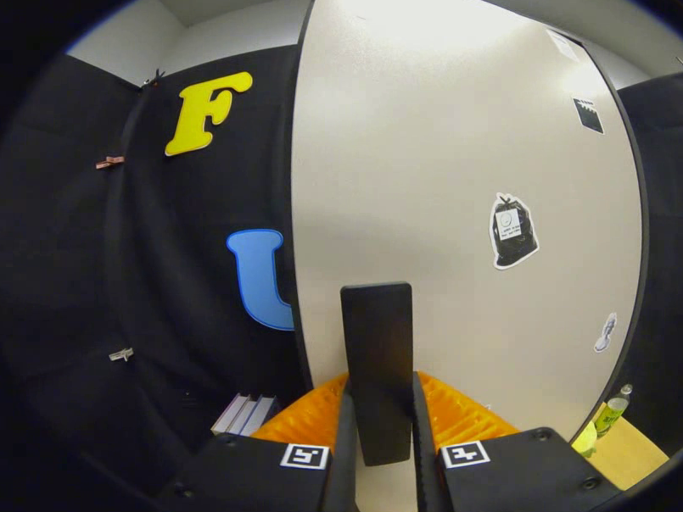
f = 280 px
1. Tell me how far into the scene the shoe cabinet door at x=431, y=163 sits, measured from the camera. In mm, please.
The shoe cabinet door at x=431, y=163 sits about 156 mm away.
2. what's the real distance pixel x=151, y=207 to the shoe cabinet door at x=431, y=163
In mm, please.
I'd say 824 mm.
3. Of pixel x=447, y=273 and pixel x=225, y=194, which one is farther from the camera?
The farther one is pixel x=225, y=194.
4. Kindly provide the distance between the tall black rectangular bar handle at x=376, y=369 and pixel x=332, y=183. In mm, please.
I get 117 mm.
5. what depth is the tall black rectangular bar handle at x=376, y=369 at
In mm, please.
124 mm from the camera.
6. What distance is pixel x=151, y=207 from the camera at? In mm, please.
Its depth is about 678 mm.
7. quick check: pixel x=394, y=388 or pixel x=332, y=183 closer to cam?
Pixel x=394, y=388 is closer to the camera.
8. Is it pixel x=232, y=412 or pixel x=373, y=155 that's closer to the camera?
Pixel x=373, y=155 is closest.
